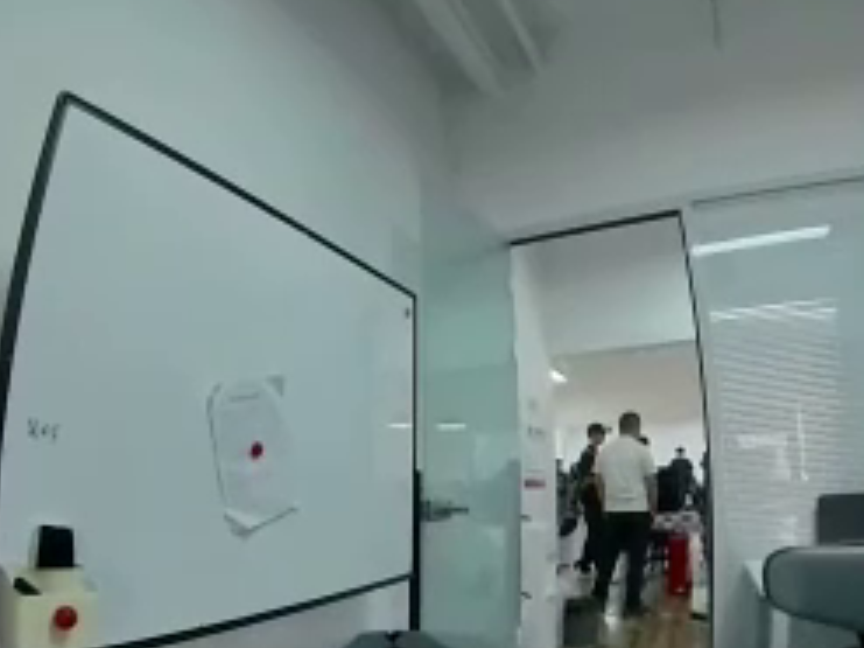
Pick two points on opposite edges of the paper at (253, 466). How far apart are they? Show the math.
True size: about 29.2 cm
Edges: (242, 384), (262, 526)
Size in pixels = sqrt((262 - 242)^2 + (526 - 384)^2) = 143 px
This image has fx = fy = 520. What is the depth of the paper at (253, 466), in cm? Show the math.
Distance from the camera = focal length * true size / size in pixels = 520 * 29.2 / 143 = 106.2 cm
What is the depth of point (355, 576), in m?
1.285
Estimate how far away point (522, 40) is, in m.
2.512
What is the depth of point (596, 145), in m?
2.553
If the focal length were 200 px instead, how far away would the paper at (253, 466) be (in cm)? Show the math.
Distance from the camera = focal length * true size / size in pixels = 200 * 29.2 / 143 = 40.8 cm
